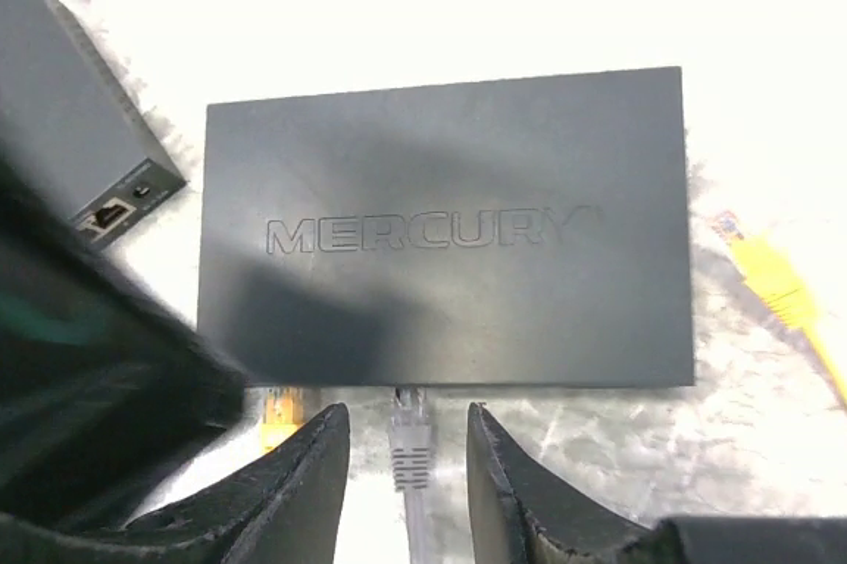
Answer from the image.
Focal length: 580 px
**The black MERCURY switch near 444,226 doesn't move. Which way, right or left, does the loose yellow plug near 760,270 need to travel in the image to reach it?**
Left

**In the wrist camera image, does the loose yellow plug near 760,270 need to be moved right or left to be at the grey plug near 411,432?**
Left

**Relative to the loose yellow plug near 760,270, is the grey plug near 411,432 up or down in the image?**
Down

**For moving the black MERCURY switch near 444,226 to the grey plug near 411,432, state the direction in the image: up or down.**
Down

